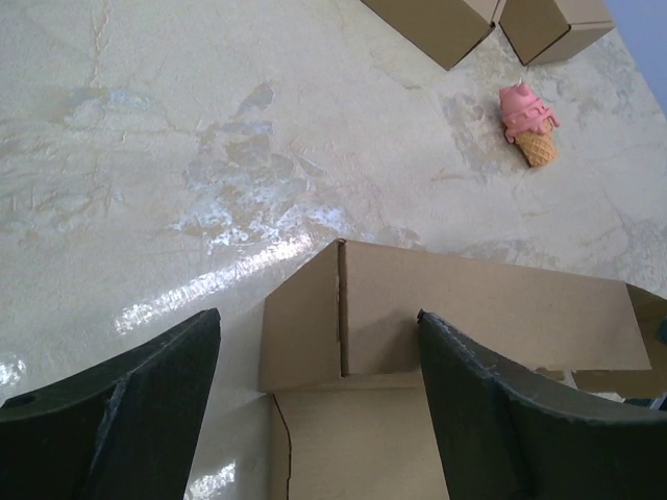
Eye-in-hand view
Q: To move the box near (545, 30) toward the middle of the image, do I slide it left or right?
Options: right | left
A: left
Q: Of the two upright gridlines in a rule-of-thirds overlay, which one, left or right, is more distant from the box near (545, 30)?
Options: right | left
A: left
